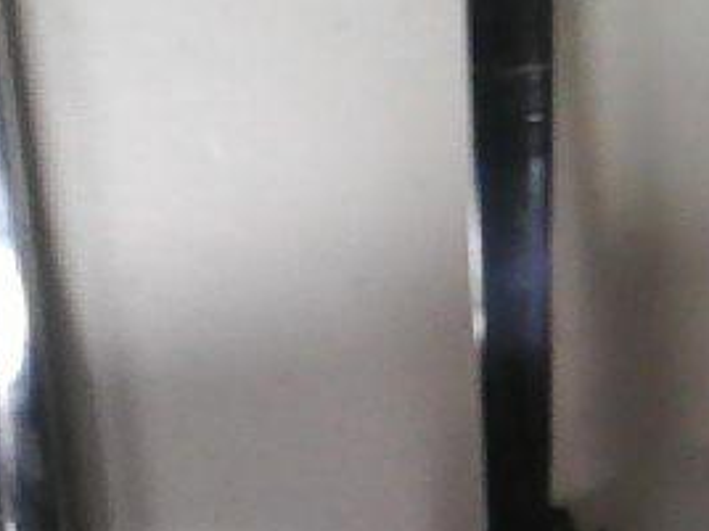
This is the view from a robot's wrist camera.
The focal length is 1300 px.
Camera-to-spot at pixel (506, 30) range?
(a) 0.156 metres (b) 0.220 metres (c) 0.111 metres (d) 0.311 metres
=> (c)
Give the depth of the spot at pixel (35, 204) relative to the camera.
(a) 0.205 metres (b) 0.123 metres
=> (b)
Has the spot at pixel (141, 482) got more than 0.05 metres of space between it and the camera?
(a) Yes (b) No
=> (a)
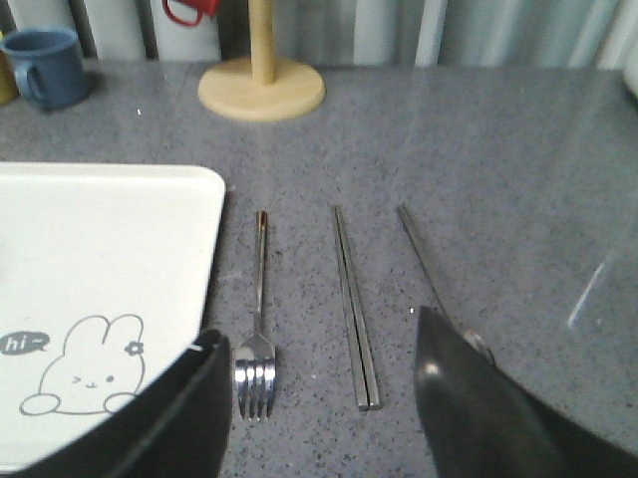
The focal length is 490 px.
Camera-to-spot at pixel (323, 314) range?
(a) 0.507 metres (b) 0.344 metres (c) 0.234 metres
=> (b)
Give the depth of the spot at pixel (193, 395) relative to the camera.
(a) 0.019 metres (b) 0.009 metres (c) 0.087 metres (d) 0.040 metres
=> (c)
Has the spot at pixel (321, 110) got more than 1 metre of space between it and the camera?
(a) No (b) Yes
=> (a)
